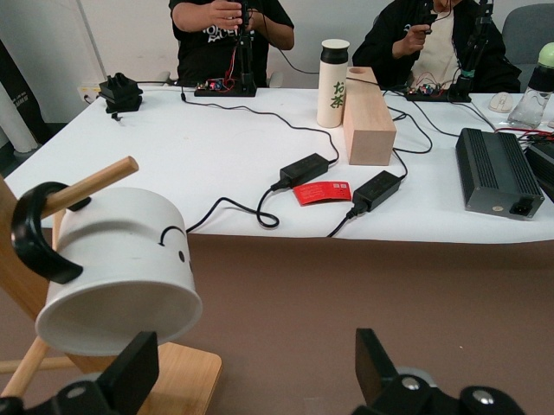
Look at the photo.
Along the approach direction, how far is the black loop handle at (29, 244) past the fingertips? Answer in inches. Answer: 0.6
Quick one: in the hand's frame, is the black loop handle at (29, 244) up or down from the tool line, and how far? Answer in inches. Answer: up 1.7
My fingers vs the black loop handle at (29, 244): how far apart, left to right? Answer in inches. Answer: left 4.8
